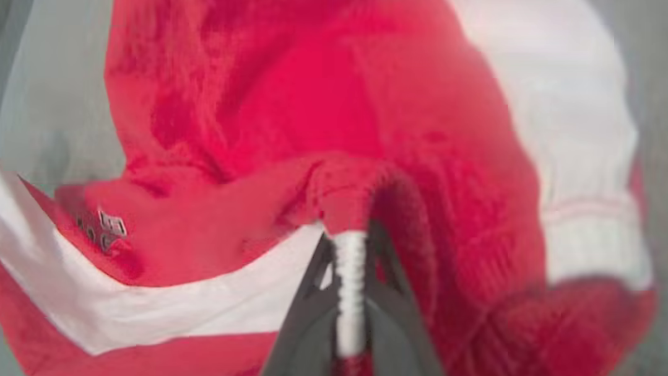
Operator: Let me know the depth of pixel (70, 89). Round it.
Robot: It's roughly 32 centimeters from the lens.
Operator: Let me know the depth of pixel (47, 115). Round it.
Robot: It's roughly 34 centimeters from the lens.
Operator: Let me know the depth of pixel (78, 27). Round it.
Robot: It's roughly 34 centimeters from the lens.
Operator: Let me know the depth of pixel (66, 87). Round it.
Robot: It's roughly 32 centimeters from the lens.
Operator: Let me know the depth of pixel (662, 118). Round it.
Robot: It's roughly 10 centimeters from the lens.
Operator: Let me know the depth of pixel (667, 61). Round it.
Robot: It's roughly 10 centimeters from the lens.
